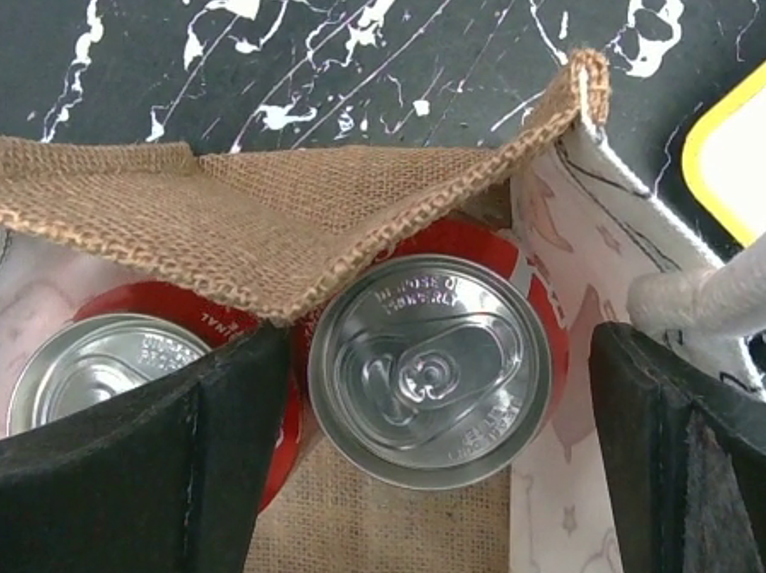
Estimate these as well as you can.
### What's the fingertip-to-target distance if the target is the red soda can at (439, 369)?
The distance separating the red soda can at (439, 369) from the fingertips is 0.8 centimeters.

